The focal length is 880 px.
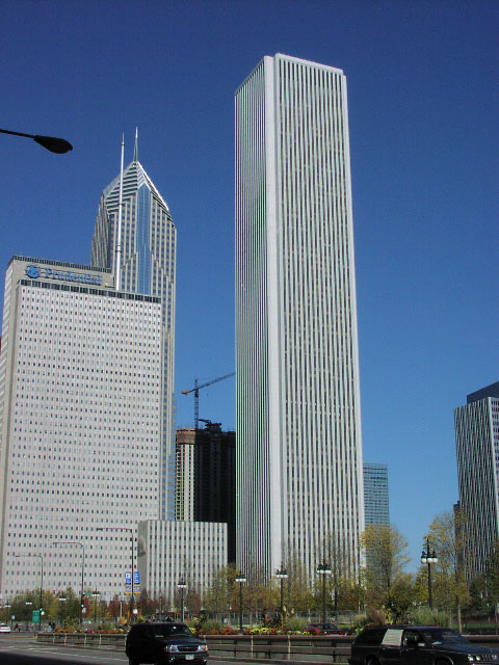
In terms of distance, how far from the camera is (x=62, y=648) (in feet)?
217

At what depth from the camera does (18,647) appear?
6875 cm

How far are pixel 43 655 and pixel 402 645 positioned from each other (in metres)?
29.6

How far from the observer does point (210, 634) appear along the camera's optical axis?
57969 millimetres

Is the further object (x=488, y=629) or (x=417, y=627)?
(x=488, y=629)

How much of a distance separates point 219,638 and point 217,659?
647cm

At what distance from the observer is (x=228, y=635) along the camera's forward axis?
54750mm

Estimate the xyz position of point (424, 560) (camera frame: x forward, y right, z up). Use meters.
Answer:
(67.25, 13.36, -17.41)

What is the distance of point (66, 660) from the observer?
4544 cm

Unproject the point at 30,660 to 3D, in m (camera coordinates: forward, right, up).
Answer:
(45.69, -11.34, -17.00)

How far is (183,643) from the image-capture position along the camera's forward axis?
120 feet

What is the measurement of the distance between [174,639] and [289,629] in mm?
23938

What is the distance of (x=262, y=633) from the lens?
56750 mm

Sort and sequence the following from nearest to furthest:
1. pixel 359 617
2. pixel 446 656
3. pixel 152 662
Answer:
pixel 446 656 → pixel 152 662 → pixel 359 617

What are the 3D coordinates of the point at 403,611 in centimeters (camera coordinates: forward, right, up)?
(6312, 1105, -1999)

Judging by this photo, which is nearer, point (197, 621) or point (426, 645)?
point (426, 645)

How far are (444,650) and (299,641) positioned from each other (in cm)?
1860

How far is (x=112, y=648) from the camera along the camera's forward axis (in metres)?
63.4

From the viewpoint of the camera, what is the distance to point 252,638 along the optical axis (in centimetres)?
4991

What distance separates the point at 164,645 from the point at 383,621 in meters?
18.3

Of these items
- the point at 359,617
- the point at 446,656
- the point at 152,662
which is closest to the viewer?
the point at 446,656

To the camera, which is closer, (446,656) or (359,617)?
(446,656)

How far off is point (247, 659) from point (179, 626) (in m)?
9.19
